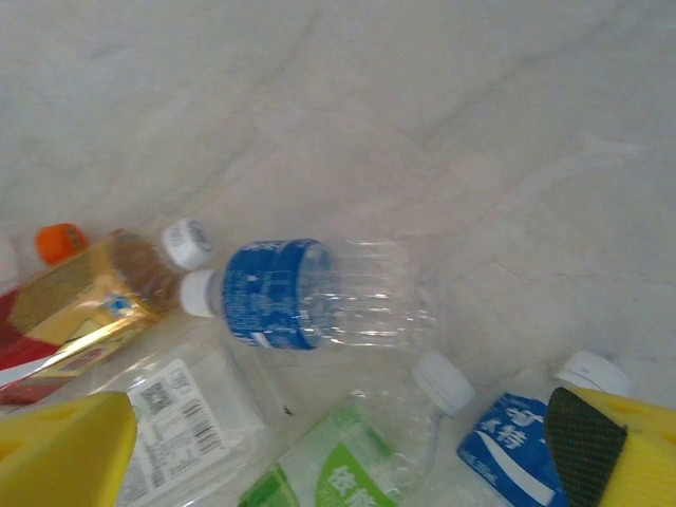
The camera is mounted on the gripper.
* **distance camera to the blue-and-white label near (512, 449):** 193 mm
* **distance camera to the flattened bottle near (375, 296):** 257 mm
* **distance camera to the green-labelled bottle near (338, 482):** 206 mm
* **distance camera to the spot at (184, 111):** 314 mm
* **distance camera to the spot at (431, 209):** 266 mm
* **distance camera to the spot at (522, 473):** 186 mm
